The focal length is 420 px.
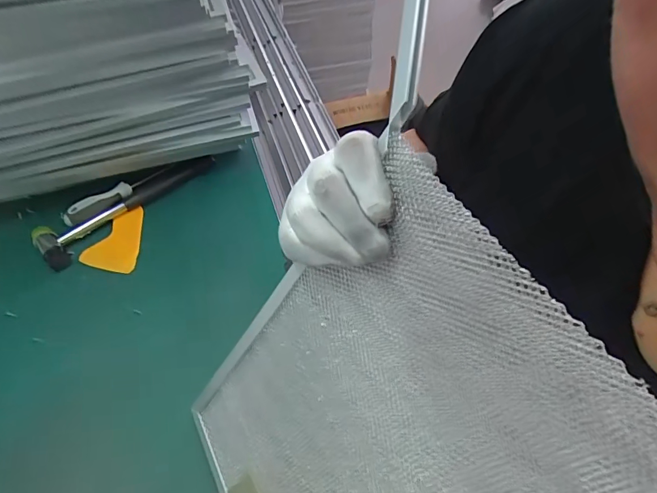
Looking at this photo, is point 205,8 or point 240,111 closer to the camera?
point 205,8

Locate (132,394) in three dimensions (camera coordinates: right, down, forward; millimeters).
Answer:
(-190, 144, 412)

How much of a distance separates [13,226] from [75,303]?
161 millimetres

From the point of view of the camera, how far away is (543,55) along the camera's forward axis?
0.245 m

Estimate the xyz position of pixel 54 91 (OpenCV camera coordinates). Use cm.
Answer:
(-28.4, -16.0, 43.8)

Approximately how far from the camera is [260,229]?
1.929 ft

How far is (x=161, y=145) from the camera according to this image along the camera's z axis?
532 millimetres

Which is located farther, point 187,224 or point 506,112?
point 187,224

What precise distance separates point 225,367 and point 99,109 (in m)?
0.321

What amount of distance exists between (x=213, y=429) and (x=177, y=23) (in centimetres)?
39.5

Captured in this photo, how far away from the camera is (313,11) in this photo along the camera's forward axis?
144.0 cm

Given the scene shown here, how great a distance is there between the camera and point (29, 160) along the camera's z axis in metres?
0.482

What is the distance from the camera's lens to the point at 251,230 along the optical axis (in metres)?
0.591

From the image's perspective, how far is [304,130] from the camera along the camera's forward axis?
3.122 ft

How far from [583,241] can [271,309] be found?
215 mm

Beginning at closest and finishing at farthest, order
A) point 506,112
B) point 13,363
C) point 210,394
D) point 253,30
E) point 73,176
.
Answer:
point 506,112, point 210,394, point 13,363, point 73,176, point 253,30

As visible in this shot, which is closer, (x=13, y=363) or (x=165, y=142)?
(x=13, y=363)

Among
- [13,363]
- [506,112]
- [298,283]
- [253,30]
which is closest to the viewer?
[506,112]

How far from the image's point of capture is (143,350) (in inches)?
17.40

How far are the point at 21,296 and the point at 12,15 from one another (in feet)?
0.988

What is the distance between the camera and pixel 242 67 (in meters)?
0.502

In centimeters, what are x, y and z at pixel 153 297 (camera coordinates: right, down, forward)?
(-20.6, 6.1, 50.0)

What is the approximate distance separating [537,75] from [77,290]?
50.6 centimetres
